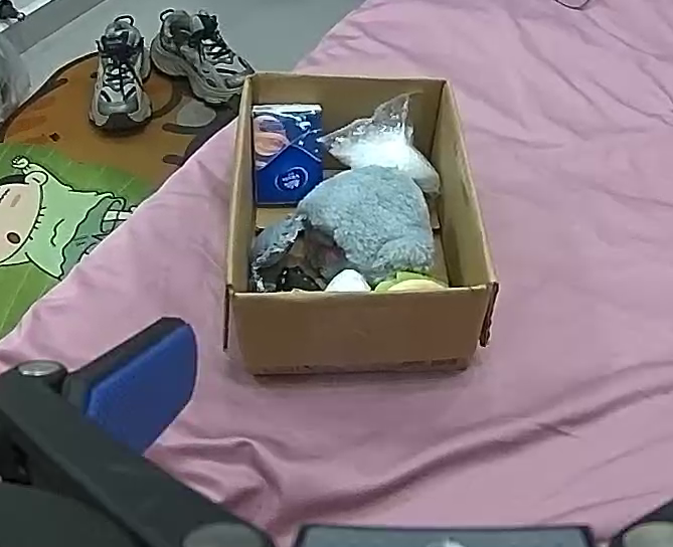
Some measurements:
Query: distance from point (x=649, y=487) to point (x=220, y=422) (cm)? Number only.
Result: 26.6
Query: distance from point (x=106, y=209) to point (x=17, y=243) (cm)? Number only.
Result: 15.9
Query: distance from point (x=495, y=400) to point (x=625, y=36) (cm)? Number only.
Result: 47.1
Query: Ranking point (x=560, y=185) and point (x=106, y=209) by distance from the camera, which comes out farther?
Result: point (x=106, y=209)
